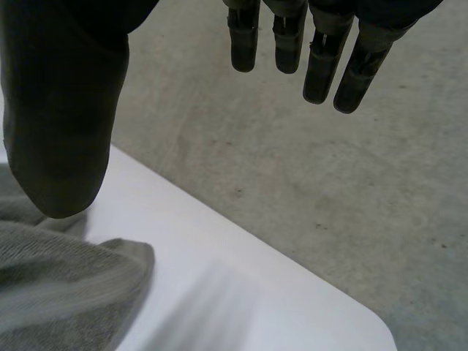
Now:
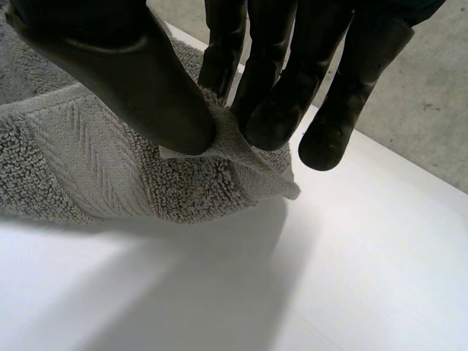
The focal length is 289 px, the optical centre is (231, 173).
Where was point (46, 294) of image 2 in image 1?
out of view
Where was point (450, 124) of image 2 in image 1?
[336, 241]
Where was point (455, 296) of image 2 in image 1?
out of view
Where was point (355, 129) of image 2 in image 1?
[263, 241]
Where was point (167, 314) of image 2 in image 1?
out of view
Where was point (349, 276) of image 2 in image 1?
out of view
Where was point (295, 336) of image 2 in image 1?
out of view
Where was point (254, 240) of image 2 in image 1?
out of view
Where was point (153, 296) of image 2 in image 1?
out of view
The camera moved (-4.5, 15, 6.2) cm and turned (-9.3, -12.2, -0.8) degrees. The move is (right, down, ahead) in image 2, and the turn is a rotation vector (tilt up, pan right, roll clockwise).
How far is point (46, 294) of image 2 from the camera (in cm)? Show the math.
Match in image 1: out of view, so can't triangulate
Depth ≈ 12.6 cm
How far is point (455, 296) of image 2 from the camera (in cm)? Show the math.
Match in image 1: out of view, so can't triangulate
Depth ≈ 23.8 cm
